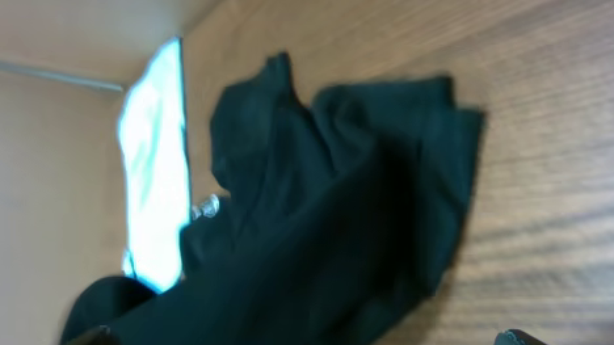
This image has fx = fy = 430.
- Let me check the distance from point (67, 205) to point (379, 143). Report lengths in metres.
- 0.732 m.
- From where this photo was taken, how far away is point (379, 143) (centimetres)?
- 23.9 cm.
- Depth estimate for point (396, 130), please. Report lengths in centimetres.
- 25.5 cm.
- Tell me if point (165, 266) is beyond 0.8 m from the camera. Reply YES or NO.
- NO.
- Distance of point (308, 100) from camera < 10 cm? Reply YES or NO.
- NO.
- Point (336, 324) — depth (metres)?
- 0.234 m.
